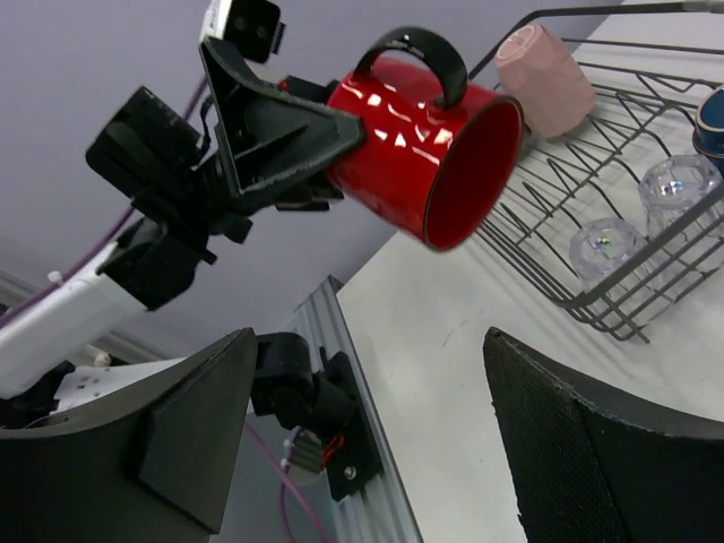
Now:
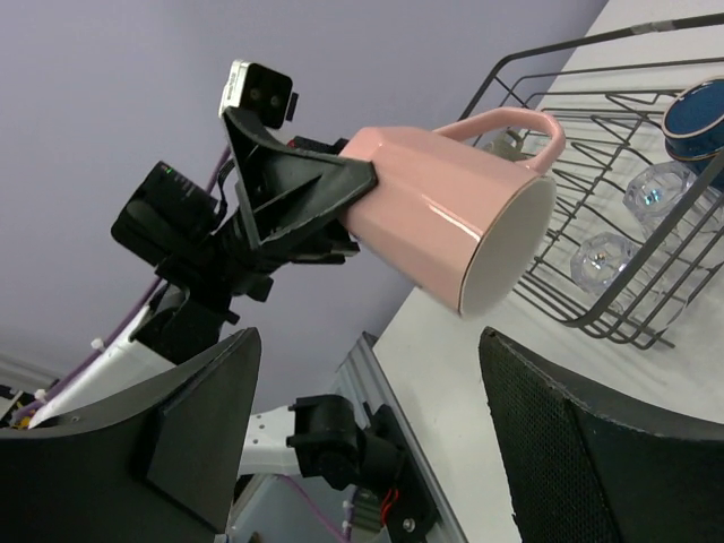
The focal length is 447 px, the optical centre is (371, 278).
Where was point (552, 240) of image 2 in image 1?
[545, 216]
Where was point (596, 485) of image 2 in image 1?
on the gripper
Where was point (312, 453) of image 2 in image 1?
[266, 387]
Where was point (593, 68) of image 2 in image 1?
[623, 43]
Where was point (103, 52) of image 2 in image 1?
out of view
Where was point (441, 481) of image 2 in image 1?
[389, 434]
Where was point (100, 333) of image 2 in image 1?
[48, 227]
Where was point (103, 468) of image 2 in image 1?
on the gripper
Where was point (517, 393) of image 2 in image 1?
on the gripper
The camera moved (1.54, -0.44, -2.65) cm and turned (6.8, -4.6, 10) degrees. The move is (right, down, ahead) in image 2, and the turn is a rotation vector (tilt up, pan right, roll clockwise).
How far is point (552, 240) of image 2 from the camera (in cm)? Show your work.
Same point in image 1: (545, 216)
Lens distortion: small
With the camera's turn undone = (545, 216) rotated by (-6.8, 4.6, -10) degrees = (576, 235)
Disparity in x = 576 - 552 = 24 px
Pixels from centre = 576 - 371 = 205 px
Depth = (focal length · move right - pixels from centre · move ahead) / disparity = (447 · 1.54 - 205 · (-2.65)) / 24 = (688.38 - (-543.25)) / 24 = 1231.63 / 24 = 51.3 cm
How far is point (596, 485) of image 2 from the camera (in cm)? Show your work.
Same point in image 1: it moves with the camera, so can't triangulate
Depth ≈ 7.2 cm
